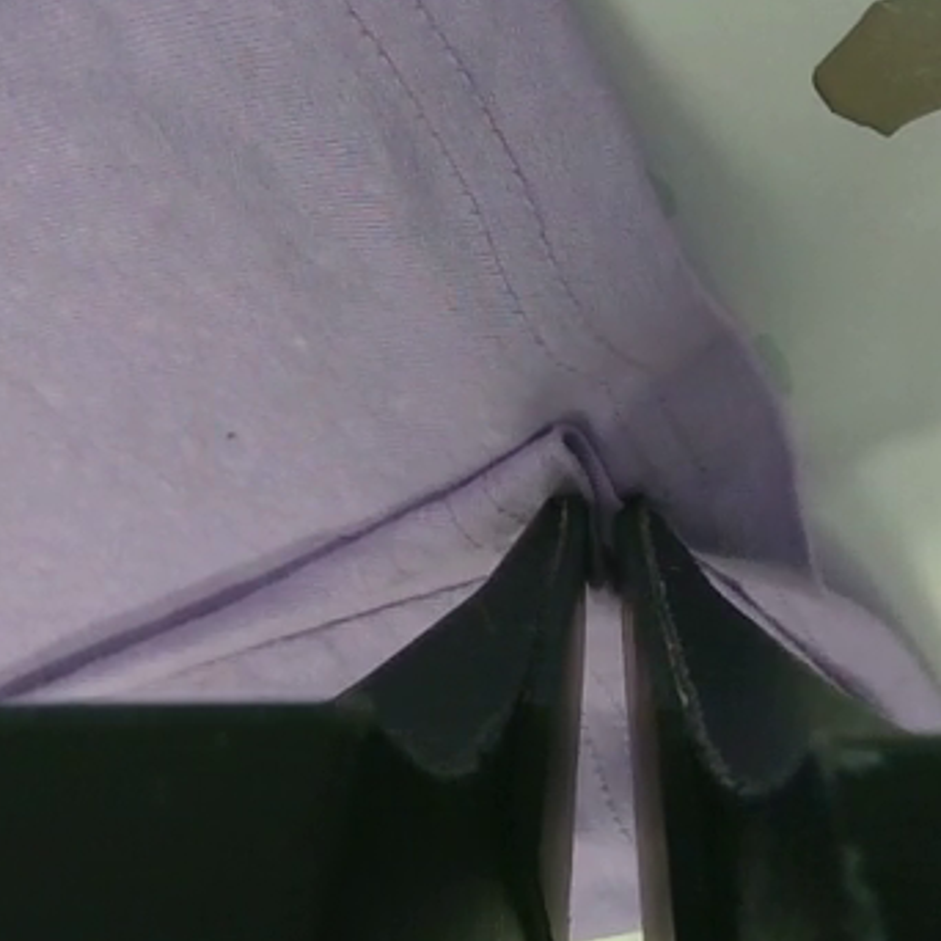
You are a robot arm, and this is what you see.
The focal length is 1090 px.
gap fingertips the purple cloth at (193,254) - 6 cm
